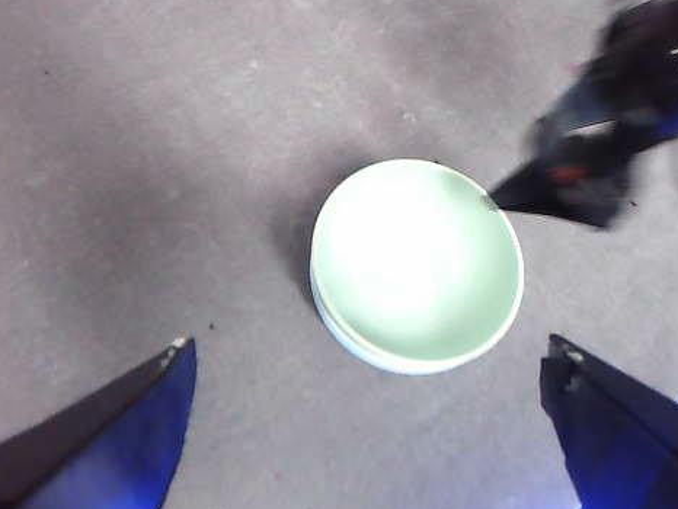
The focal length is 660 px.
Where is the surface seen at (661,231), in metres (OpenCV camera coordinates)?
(0.264, -0.018, 0.531)

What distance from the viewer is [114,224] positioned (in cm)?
48.9

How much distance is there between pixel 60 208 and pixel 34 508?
1.540 ft

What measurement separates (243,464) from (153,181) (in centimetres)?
44.4

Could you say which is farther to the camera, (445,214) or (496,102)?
(496,102)

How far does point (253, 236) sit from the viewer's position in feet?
1.62

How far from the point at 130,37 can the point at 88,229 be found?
6.60 inches

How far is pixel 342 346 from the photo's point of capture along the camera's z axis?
47.2 cm

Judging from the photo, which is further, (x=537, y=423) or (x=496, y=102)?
(x=496, y=102)

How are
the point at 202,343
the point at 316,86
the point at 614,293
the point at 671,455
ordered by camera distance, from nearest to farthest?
the point at 671,455
the point at 202,343
the point at 614,293
the point at 316,86

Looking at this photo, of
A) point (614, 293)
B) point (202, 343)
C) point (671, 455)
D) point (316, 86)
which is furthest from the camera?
point (316, 86)

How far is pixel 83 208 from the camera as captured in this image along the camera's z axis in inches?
19.32

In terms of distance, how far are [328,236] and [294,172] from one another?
80 mm

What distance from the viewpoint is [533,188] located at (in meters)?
0.39

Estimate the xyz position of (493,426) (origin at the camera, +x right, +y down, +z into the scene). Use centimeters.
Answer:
(10.9, 12.1, 46.7)

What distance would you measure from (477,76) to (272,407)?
12.73 inches

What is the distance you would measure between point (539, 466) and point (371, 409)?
4.84 inches

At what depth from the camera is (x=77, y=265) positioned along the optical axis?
47.7 cm

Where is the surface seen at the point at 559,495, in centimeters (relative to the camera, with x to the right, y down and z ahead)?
(1.9, 2.0, 5.6)

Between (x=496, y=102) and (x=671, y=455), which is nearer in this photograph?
(x=671, y=455)

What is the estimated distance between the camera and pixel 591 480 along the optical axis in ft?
0.32

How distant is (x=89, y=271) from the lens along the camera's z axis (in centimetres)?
47.6

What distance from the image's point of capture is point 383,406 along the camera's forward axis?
1.516ft
